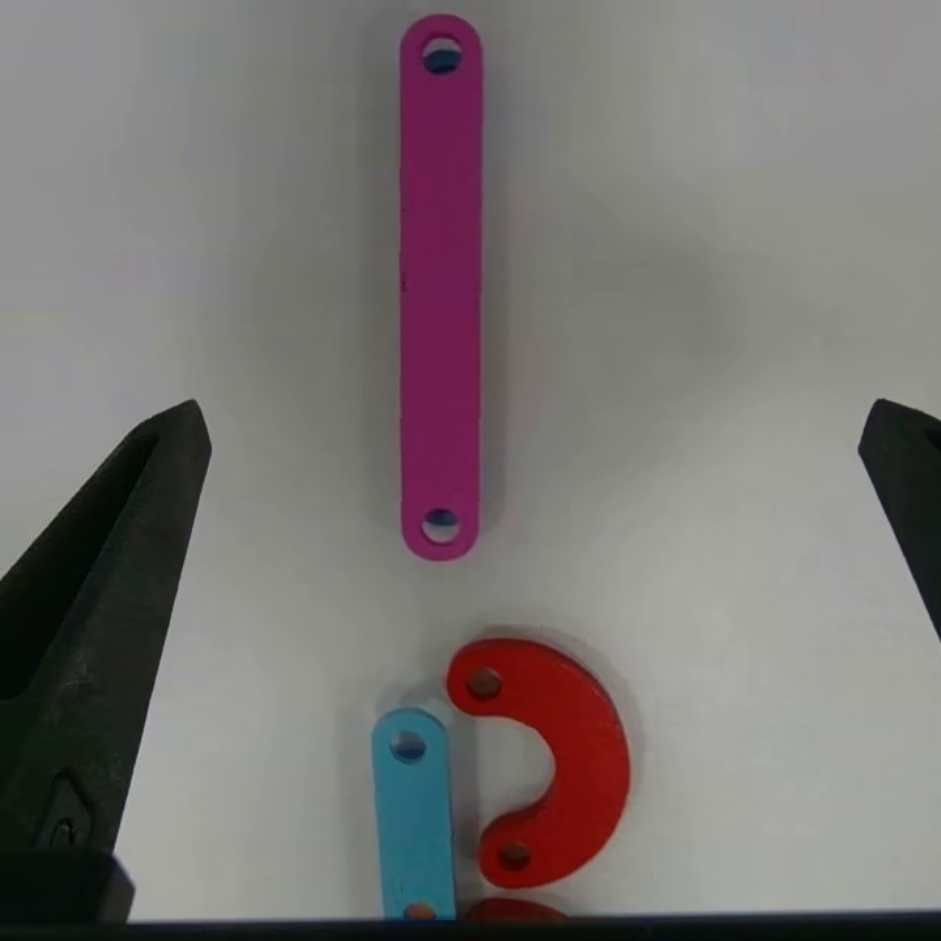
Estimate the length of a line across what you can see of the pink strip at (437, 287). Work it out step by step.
Real size: about 1.9 cm
Opposite edges: (401, 287), (480, 287)
Size in the image = 480 - 401 = 79 px
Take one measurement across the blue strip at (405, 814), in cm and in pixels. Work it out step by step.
Real size: about 2.0 cm
Opposite edges: (376, 816), (449, 813)
Size in the image = sqrt((449 - 376)^2 + (816 - 813)^2) = 73 px
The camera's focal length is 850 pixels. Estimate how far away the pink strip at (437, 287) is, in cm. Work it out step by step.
Depth = focal length * real size / size in the image = 850 * 1.9 / 79 = 20.4 cm
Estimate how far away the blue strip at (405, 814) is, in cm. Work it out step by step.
Depth = focal length * real size / size in the image = 850 * 2.0 / 73 = 23.3 cm
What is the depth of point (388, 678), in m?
0.231
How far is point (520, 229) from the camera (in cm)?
21.3
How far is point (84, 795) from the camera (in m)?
0.081
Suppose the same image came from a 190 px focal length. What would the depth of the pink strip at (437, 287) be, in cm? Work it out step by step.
Depth = focal length * real size / size in the image = 190 * 1.9 / 79 = 4.6 cm
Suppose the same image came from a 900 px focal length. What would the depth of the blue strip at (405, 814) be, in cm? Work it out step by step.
Depth = focal length * real size / size in the image = 900 * 2.0 / 73 = 24.7 cm
